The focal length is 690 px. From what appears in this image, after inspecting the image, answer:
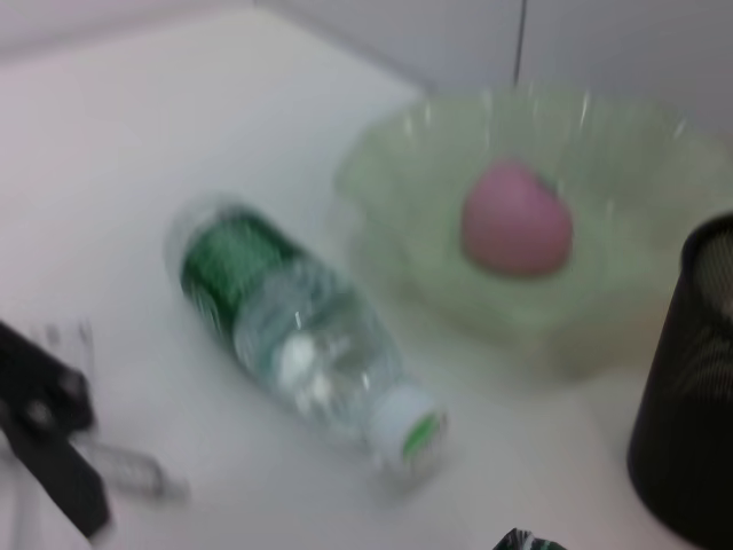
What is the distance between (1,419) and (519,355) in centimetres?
23.3

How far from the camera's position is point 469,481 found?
29.8cm

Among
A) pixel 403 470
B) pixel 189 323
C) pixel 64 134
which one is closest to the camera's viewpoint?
pixel 403 470

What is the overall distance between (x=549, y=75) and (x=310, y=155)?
0.589 feet

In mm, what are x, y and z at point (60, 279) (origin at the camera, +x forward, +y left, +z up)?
(415, 186, -1)

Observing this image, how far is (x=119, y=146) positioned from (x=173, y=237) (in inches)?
8.52

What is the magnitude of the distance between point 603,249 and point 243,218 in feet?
0.68

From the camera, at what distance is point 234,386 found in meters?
0.34

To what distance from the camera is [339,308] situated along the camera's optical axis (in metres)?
0.30

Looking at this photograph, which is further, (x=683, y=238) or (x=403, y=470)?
(x=683, y=238)

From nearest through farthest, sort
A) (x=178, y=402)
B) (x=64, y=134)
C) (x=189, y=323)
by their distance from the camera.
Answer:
1. (x=178, y=402)
2. (x=189, y=323)
3. (x=64, y=134)

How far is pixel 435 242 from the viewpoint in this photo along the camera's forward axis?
40.9 centimetres

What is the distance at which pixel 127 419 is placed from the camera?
330 mm

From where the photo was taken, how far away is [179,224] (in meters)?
0.36

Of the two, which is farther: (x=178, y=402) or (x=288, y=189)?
(x=288, y=189)

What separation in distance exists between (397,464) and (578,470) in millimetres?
84

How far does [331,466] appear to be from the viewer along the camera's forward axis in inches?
12.04

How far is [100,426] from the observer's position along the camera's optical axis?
12.86 inches

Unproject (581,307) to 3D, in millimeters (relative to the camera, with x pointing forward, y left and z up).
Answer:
(370, -110, -17)

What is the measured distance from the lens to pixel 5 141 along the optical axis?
1.801 feet

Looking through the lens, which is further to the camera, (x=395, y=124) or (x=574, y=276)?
(x=395, y=124)

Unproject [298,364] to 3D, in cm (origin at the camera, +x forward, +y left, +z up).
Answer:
(29.4, 3.2, -3.7)

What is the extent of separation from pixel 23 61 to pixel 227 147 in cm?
28.5
